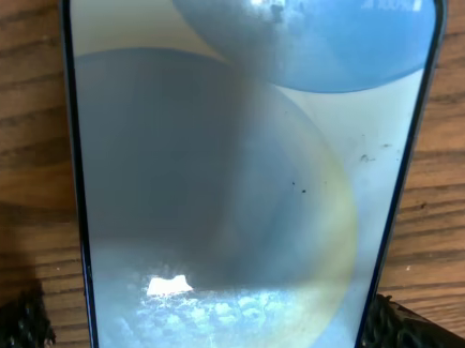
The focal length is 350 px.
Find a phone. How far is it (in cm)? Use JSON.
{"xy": [248, 100], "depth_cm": 7.2}
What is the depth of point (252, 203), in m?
0.080
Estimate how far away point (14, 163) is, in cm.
8.1
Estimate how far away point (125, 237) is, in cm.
8.1
